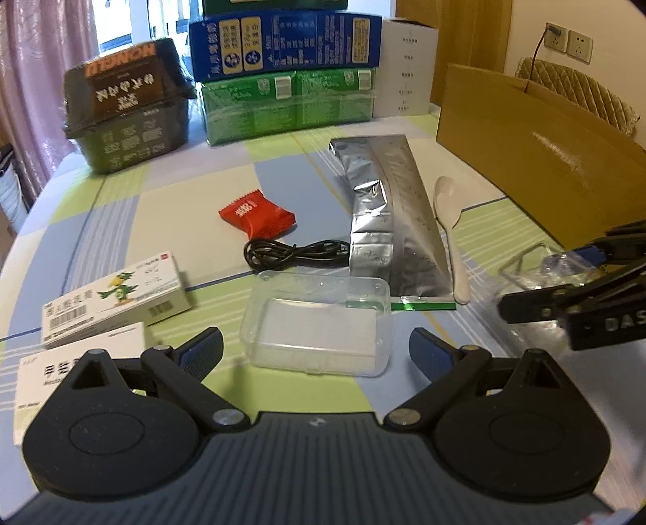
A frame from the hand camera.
the surface at x=242, y=320 range from camera (centimetres): 19.9
closest between the surface at x=138, y=189 and the surface at x=458, y=431: surface at x=458, y=431
farther one between the surface at x=513, y=459 and the surface at x=143, y=252: surface at x=143, y=252
the surface at x=242, y=320 to the surface at x=138, y=189 dist (centimetres): 24.7
depth at the surface at x=431, y=187 (centimetres): 32.2
est. distance the surface at x=143, y=252 to the surface at x=513, y=459 (centimetres): 28.8
